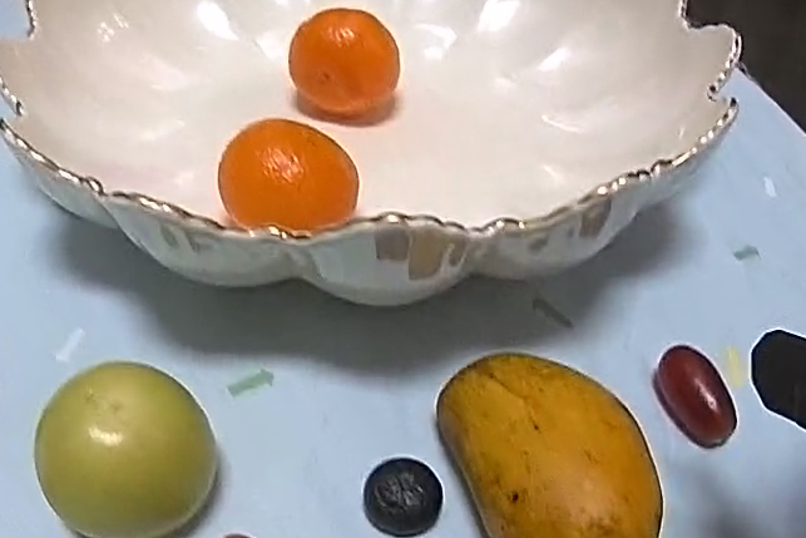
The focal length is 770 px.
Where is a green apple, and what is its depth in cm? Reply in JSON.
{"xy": [124, 453], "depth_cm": 17.8}
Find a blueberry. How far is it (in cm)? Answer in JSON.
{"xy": [403, 497], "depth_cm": 19.8}
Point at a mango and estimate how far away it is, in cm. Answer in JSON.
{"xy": [550, 467], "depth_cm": 17.4}
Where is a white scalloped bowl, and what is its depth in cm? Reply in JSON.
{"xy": [192, 20], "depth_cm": 33.3}
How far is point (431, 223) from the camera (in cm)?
17.5
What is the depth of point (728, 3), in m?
0.505
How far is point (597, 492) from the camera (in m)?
0.169
